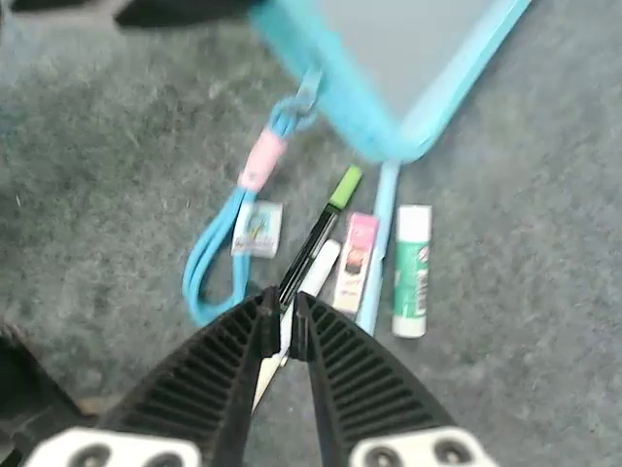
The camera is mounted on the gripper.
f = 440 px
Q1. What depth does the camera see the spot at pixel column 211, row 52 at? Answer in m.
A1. 0.25m

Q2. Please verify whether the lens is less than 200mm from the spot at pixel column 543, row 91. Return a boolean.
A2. false

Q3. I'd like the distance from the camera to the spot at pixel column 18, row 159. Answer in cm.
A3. 24cm

